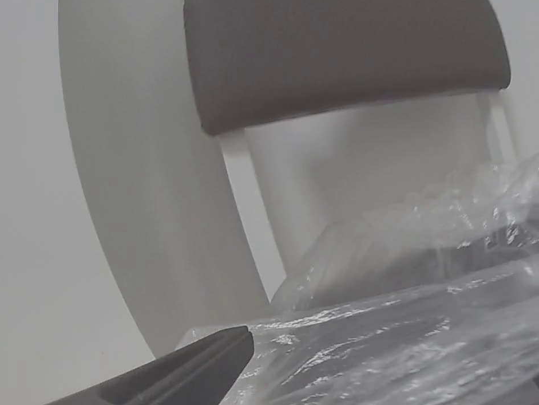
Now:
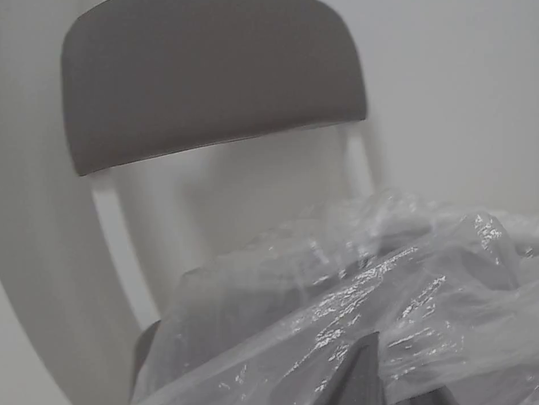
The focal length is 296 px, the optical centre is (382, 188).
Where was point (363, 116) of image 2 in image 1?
[506, 84]
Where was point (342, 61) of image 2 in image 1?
[485, 24]
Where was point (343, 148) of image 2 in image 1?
[484, 116]
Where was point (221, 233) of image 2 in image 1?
[344, 208]
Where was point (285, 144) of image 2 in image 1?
[415, 115]
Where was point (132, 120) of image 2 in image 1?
[275, 70]
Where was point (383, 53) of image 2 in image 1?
[512, 23]
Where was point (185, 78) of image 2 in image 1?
[332, 29]
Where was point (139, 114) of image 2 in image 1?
[283, 64]
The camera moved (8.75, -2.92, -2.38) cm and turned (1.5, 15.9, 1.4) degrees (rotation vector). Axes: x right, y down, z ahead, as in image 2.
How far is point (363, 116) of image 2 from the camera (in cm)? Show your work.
Same point in image 1: (506, 84)
Lens distortion: too large to triangulate
Estimated depth ≈ 44.3 cm
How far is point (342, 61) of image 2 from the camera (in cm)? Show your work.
Same point in image 1: (485, 24)
Lens distortion: too large to triangulate
Estimated depth ≈ 40.8 cm
